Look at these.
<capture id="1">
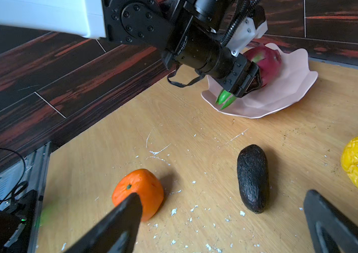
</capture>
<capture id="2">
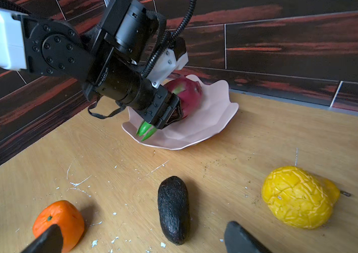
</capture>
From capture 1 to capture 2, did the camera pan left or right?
right

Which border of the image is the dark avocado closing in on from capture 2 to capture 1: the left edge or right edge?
right edge

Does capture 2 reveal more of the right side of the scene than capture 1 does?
yes

